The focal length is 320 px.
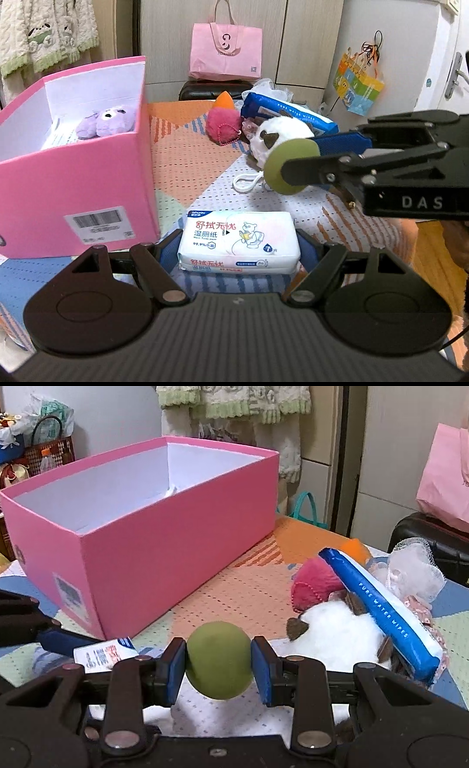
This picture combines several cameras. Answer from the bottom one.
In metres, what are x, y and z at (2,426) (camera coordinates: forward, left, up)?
(0.847, 0.818, 0.535)

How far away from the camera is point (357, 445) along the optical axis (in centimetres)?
123.0

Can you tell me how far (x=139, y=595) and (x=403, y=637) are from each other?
20.3 cm

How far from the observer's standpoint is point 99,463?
39.5 cm

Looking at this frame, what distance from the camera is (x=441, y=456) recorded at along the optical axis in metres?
0.722

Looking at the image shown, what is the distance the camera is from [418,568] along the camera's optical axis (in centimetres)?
26.2

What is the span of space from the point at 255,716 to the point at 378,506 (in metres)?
0.992

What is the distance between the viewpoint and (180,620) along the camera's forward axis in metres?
0.292

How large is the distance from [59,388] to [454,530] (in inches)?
61.57

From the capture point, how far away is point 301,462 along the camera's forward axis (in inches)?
50.66

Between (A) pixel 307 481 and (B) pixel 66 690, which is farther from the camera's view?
(A) pixel 307 481

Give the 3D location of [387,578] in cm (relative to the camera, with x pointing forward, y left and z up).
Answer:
(29.2, -14.8, -0.2)

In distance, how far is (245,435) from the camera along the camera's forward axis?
1337 millimetres

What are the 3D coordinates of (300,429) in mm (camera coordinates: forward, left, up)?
(1214, -274, 595)

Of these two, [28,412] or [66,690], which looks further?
[28,412]

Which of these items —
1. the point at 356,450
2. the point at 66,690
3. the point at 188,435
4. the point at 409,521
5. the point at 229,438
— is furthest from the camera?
the point at 229,438

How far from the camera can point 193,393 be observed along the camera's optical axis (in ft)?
2.750

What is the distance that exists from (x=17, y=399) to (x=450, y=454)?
1.572 meters

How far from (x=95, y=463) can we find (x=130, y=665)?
0.376m

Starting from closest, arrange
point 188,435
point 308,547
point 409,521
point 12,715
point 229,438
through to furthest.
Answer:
point 12,715
point 308,547
point 409,521
point 188,435
point 229,438

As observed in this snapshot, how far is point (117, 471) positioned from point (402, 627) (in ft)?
1.327

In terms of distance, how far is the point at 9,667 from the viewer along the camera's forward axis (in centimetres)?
22.8

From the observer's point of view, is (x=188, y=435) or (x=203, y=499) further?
(x=188, y=435)
